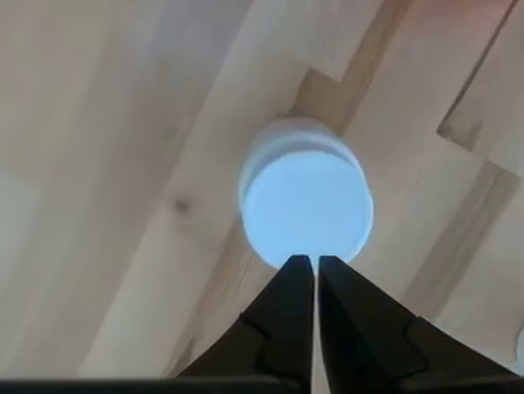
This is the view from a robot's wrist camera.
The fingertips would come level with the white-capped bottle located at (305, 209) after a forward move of 1.7 in.
